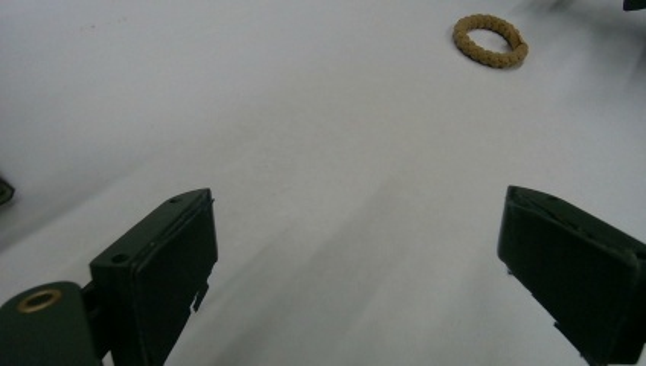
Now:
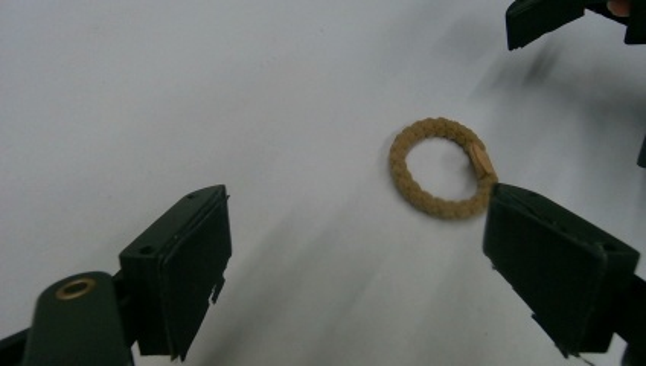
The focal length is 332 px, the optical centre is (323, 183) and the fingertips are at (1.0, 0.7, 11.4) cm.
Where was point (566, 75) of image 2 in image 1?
[582, 9]
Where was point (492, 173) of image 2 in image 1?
[524, 43]
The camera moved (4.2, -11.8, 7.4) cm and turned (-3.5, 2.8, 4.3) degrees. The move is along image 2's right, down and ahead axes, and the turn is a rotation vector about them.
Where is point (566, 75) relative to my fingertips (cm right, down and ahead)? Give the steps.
In image 1: (582, 9)
Lens distortion: small
Corrected for the turn = (582, 9) rotated by (3.5, -2.8, -4.3) degrees = (551, -30)
Shift in y = -30 - 75 = -105 px
Pixels from centre = -30 - 183 = -213 px
Depth = (focal length * move down - pixels from centre * move ahead) / shift = (332 * (-11.8) - (-213) * 7.4) / (-105) = (-3917.6 - (-1576.2)) / (-105) = -2341.4 / (-105) = 22.3 cm
Right of the camera ~ 16.5 cm
Down from the camera ~ -7.3 cm
From the fingertips = (right, down, depth) - fingertips = (16.5, -7.3, 22.3) - (1.0, 0.7, 11.4) = (15.5, -8.0, 10.9) cm
Would the fingertips close on that exact spot? no
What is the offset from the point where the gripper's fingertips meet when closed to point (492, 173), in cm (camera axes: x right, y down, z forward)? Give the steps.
In image 1: (524, 43)
Lens distortion: small
Corrected for the turn = (524, 43) rotated by (3.5, -2.8, -4.3) degrees = (496, 8)
Shift in y = 8 - 173 = -165 px
Pixels from centre = 8 - 183 = -175 px
Depth = (focal length * move down - pixels from centre * move ahead) / shift = (332 * (-11.8) - (-175) * 7.4) / (-165) = (-3917.6 - (-1295)) / (-165) = -2622.6 / (-165) = 15.9 cm
Right of the camera = (x - centre x) * depth / focal length = (492 - 323) * 15.9 / 332 = 8.1 cm
Down from the camera = (y - centre y) * depth / focal length = (173 - 183) * 15.9 / 332 = -0.5 cm
From the fingertips = (right, down, depth) - fingertips = (8.1, -0.5, 15.9) - (1.0, 0.7, 11.4) = (7.1, -1.2, 4.5) cm
Would the fingertips close on that exact spot? no
